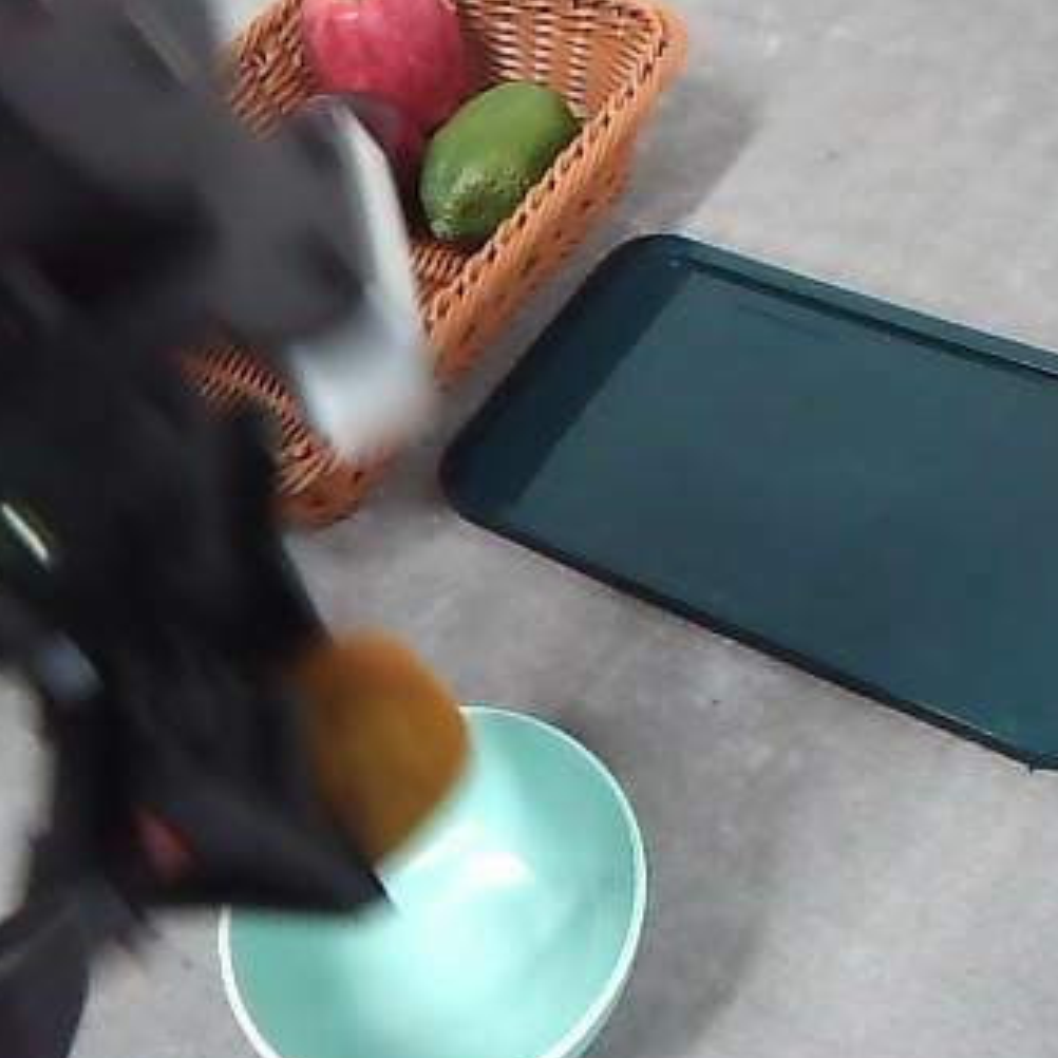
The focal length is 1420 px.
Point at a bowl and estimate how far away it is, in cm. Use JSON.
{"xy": [441, 1002], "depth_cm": 43.2}
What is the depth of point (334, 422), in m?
0.244
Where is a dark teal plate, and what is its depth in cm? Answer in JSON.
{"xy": [961, 521], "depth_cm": 50.6}
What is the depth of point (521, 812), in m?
0.448
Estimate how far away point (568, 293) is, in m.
0.604
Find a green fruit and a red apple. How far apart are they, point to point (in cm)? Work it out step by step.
Green fruit: pixel (505, 137), depth ≈ 57.2 cm
Red apple: pixel (378, 26), depth ≈ 60.1 cm
Gap across the image ≈ 7.8 cm
Depth gap = 60.1 − 57.2 = 2.9 cm
Total distance = √(gap across the image² + depth gap²) = √(7.8² + 2.9²) = 8.3 cm
